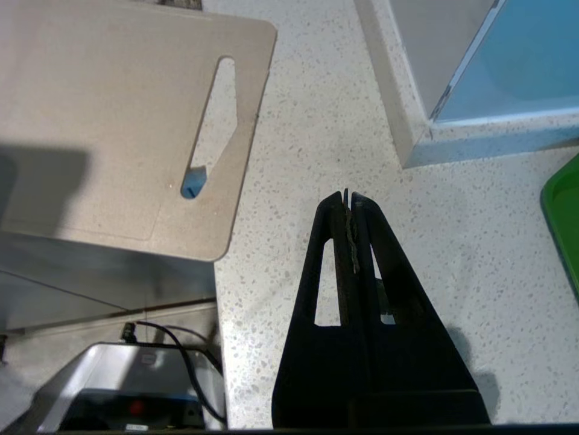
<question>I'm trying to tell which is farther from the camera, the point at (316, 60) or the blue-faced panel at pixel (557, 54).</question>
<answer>The point at (316, 60).</answer>
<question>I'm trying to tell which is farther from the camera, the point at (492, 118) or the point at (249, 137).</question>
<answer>The point at (249, 137).</answer>
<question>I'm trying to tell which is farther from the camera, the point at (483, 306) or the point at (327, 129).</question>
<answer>The point at (327, 129).</answer>
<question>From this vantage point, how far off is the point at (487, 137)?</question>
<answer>Around 28.8 cm.</answer>
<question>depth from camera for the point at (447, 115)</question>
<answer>Around 27.4 cm.</answer>
